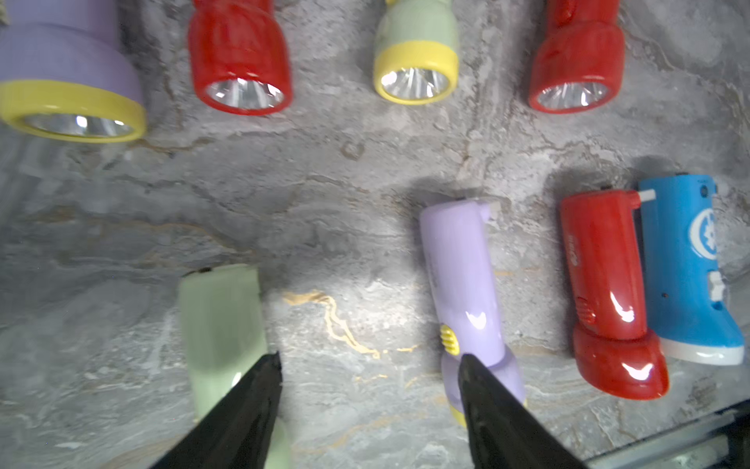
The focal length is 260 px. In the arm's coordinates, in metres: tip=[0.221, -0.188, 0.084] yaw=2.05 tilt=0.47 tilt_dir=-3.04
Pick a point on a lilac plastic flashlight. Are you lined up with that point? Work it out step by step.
Lilac plastic flashlight: at (451, 223)
Spot straight below the gripper: (348, 300)
Gap right in the image ≈ 0.055 m
Gap up in the image ≈ 0.047 m
Image right, in the arm's axes = (cos(yaw), sin(yaw)) = (cos(2.05), sin(2.05)) = (-0.461, 0.887)
Image up, in the arm's axes = (-sin(yaw), cos(yaw)) = (-0.887, -0.461)
Move = gap right × image right + gap up × image up = 0.055 × (-0.461, 0.887) + 0.047 × (-0.887, -0.461) = (-0.067, 0.027) m
New position = tip + move = (0.221, -0.188) + (-0.067, 0.027) = (0.154, -0.161) m
Distance to move = √((-0.067)² + 0.027²) = 0.072 m
Lined up (within 0.02 m)? 0.072 ≥ 0.02, so no
